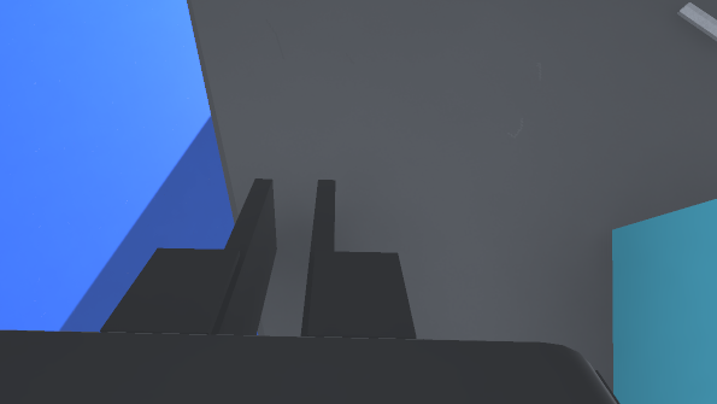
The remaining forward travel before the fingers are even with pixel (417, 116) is 2.8 centimetres.
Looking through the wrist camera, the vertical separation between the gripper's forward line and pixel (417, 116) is 1.8 centimetres up.
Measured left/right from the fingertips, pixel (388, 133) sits 2.6 centimetres right.
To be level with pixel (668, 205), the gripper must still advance 0.8 centimetres.
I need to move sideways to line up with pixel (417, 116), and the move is 3.5 centimetres right.
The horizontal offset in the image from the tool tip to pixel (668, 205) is 10.1 centimetres right.
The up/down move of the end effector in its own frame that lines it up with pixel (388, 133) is 1.4 centimetres up.
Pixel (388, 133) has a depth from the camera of 11.5 centimetres.
